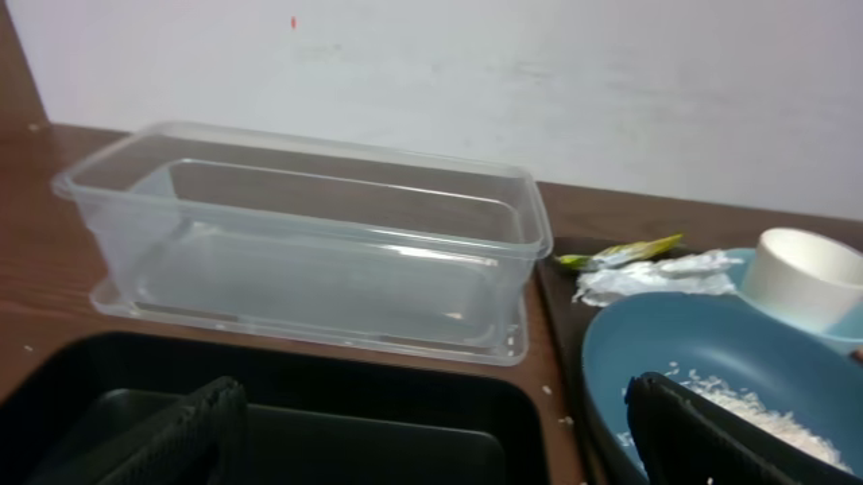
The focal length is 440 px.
Input: How far and in which direction is the white cup from the gripper's fingertips? Give it as x, y, z in inches using camera axes x right, y down, z forward.
Output: (10.3, -0.4, 8.2)
